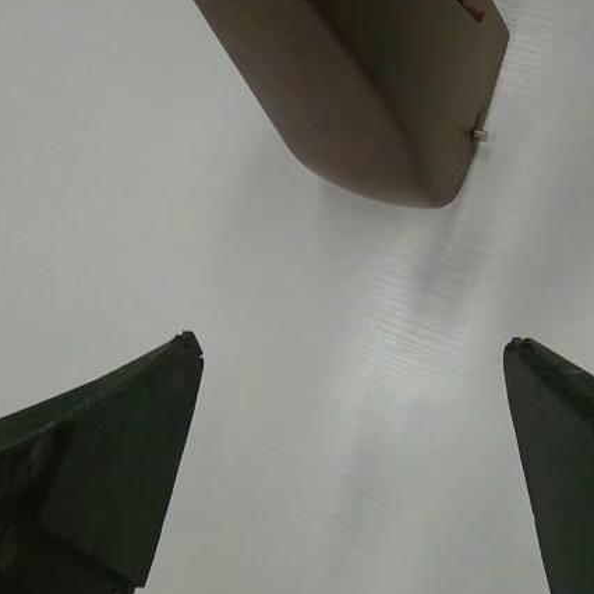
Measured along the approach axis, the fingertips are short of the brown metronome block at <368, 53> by 2.7 inches.
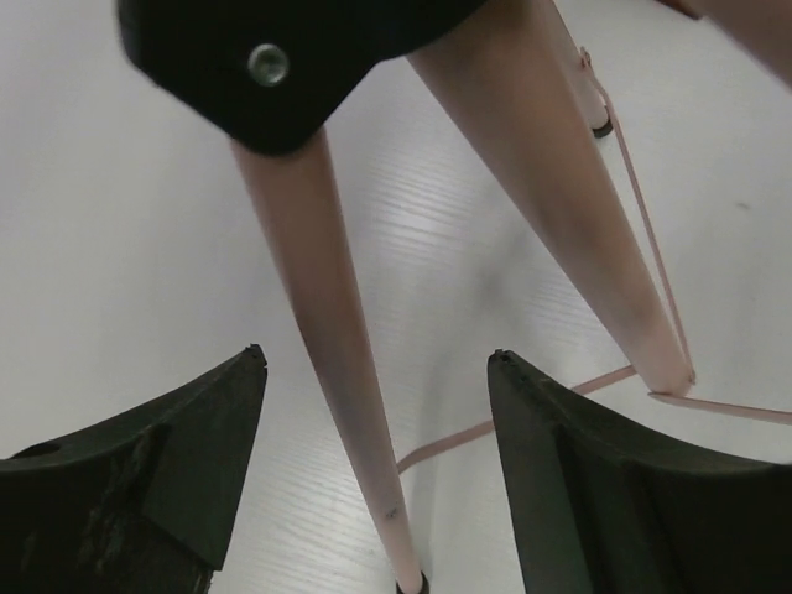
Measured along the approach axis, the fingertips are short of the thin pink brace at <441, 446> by 1.8 inches.
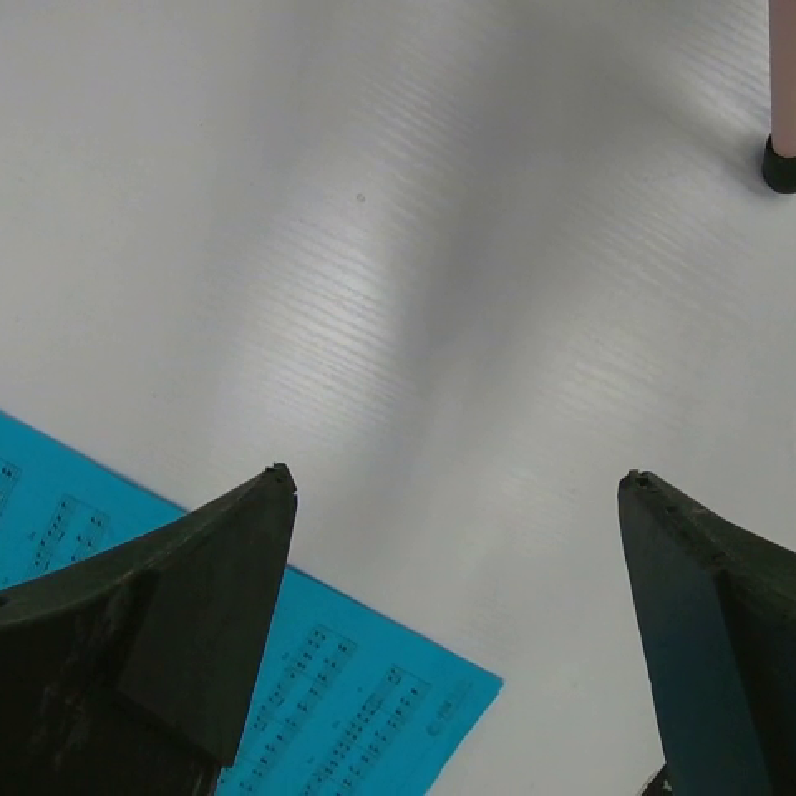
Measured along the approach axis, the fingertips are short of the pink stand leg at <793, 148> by 5.2 inches.
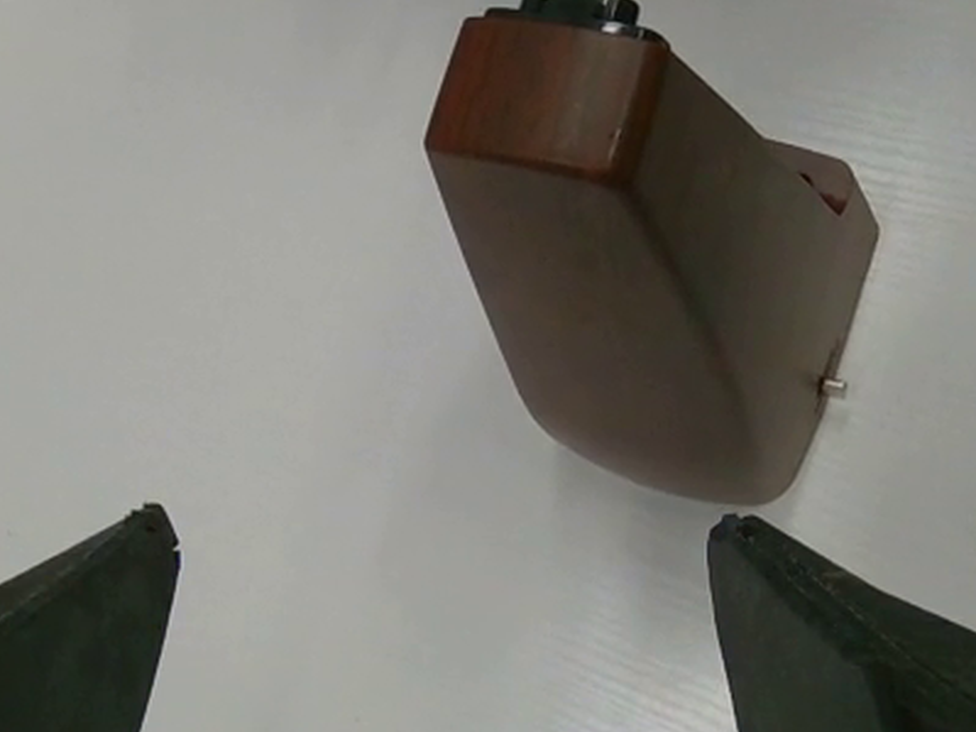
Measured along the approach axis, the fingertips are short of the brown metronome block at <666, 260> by 2.0 inches.
